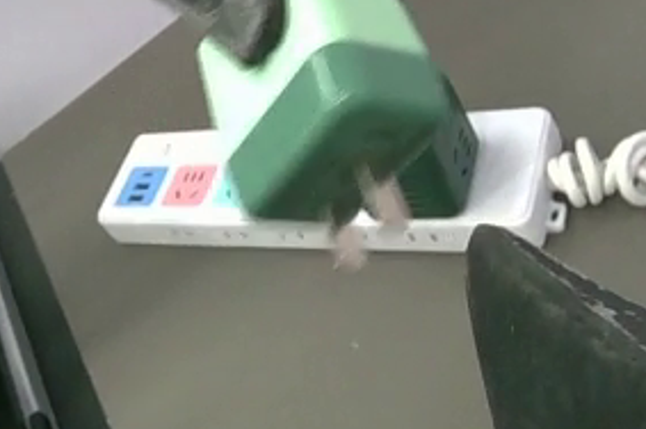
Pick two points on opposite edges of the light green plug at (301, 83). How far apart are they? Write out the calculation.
Physical size ~ 4.3 cm
Edge pixels: (217, 128), (413, 25)
Size in the image = sqrt((413 - 217)**2 + (128 - 25)**2) = 221 px
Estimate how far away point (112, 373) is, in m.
0.558
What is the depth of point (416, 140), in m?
0.160
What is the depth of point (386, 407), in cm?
44.9
